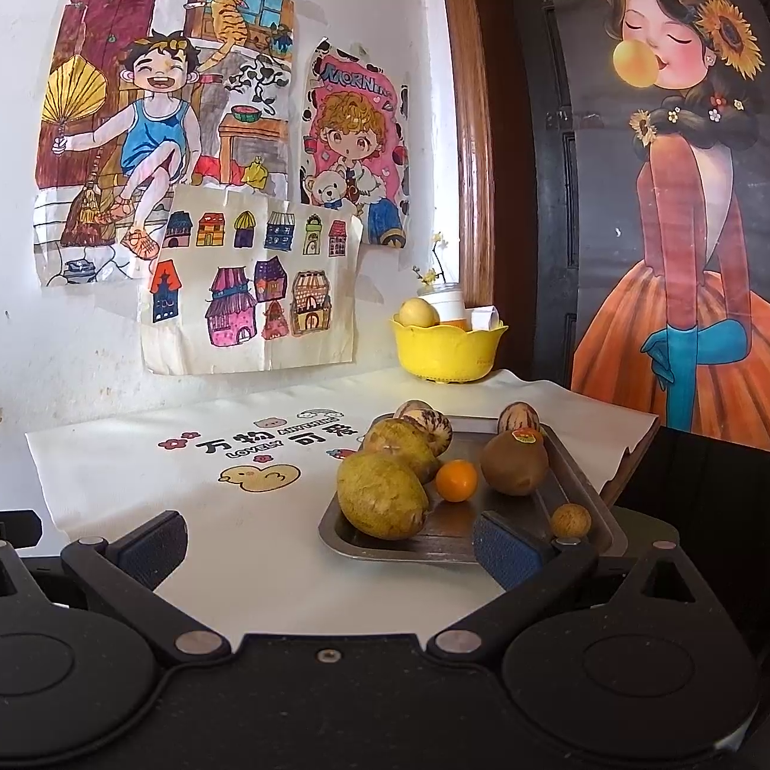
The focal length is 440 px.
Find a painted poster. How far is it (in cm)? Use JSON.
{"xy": [355, 169], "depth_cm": 69.5}
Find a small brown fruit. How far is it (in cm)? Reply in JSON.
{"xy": [569, 519], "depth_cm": 25.9}
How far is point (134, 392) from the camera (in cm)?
54.8
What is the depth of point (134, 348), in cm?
53.5
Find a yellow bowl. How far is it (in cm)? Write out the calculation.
Location: (441, 354)
Edge pixels: (397, 347), (494, 355)
Apparent size = √((494 - 397)² + (355 - 347)²) = 97 px
Physical size ≈ 16.8 cm
Depth = focal length · physical size / apparent size = 440 · 16.8 / 97 = 76.2 cm
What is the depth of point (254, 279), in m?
0.621
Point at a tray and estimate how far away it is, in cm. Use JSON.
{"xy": [444, 538], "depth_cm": 28.8}
